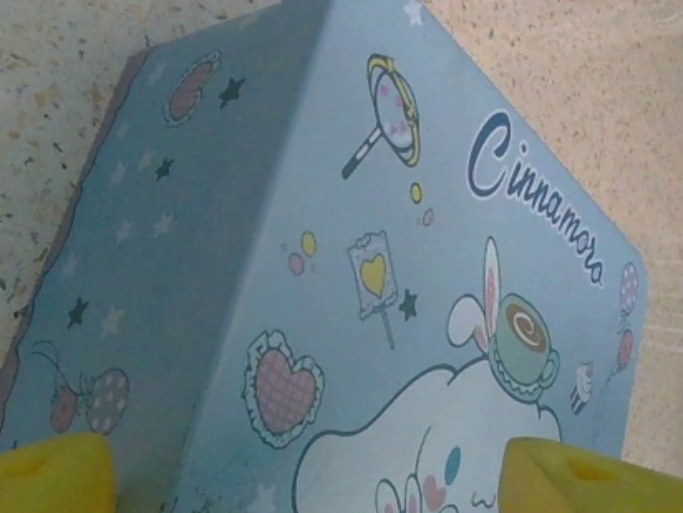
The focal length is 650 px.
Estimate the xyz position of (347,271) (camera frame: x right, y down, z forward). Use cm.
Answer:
(0.1, 0.3, 11.2)

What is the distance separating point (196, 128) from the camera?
0.12 m

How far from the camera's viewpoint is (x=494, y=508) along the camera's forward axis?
0.515 feet

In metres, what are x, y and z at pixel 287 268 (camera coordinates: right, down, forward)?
(-0.009, 0.002, 0.102)

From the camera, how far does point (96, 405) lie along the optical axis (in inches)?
4.26

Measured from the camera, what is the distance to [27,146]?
142mm

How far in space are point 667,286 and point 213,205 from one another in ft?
1.55

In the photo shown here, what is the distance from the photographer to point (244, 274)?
0.316 ft

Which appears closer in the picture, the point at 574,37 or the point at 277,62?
the point at 277,62

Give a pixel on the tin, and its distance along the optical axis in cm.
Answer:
(430, 249), 13.0 cm

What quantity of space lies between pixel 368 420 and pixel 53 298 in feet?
0.24

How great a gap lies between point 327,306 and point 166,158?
4.6cm

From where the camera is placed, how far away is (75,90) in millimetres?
150

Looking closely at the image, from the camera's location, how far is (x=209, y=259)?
4.04 inches

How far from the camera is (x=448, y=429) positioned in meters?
0.14

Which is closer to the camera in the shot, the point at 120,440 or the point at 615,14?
the point at 120,440

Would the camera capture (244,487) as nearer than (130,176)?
Yes

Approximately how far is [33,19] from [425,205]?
99 mm
